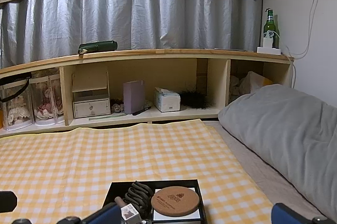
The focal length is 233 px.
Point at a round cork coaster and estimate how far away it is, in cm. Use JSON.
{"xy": [175, 200], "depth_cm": 45.0}
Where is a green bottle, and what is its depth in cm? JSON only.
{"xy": [270, 28], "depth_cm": 105.3}
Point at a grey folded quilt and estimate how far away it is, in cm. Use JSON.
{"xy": [334, 149], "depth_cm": 55.5}
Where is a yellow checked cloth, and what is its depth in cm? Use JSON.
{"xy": [68, 162], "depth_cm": 64.4}
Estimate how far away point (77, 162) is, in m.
0.649
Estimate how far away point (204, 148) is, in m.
0.772
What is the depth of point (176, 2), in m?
1.036
